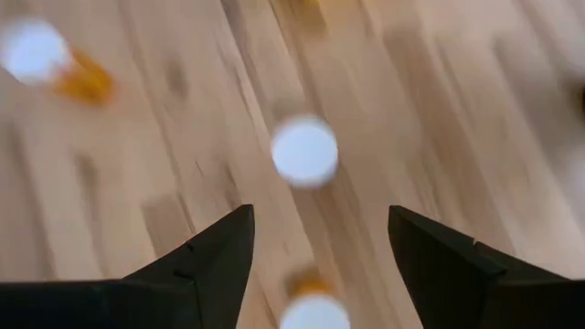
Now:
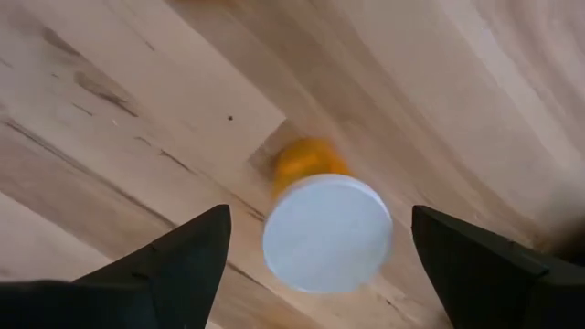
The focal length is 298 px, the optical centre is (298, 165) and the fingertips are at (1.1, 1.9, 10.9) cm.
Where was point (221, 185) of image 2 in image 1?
[263, 288]
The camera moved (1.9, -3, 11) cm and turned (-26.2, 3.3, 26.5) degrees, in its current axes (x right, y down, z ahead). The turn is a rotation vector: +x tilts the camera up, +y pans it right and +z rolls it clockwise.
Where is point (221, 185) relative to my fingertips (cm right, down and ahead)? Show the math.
In image 1: (263, 288)
Lens distortion: small
With the camera's turn undone = (263, 288) rotated by (26.2, -3.3, -26.5) degrees = (274, 156)
Disparity in x = 274 − 221 = 53 px
Pixels from centre = 274 − 298 = -24 px
Depth = (focal length × move right − pixels from centre × move ahead) / disparity = (298 × 1.9 − (-24) × 11) / 53 = (566.2 − (-264)) / 53 = 830.2 / 53 = 15.7 cm
Right of the camera = (x − centre x) × depth / focal length = (221 − 298) × 15.7 / 298 = -4.1 cm
Down from the camera = (y − centre y) × depth / focal length = (185 − 165) × 15.7 / 298 = 1.1 cm
From the fingertips = (right, down, depth) − fingertips = (-4.1, 1.1, 15.7) − (1.1, 1.9, 10.9) = (-5.2, -0.8, 4.8) cm
Is that point where the fingertips would close? no
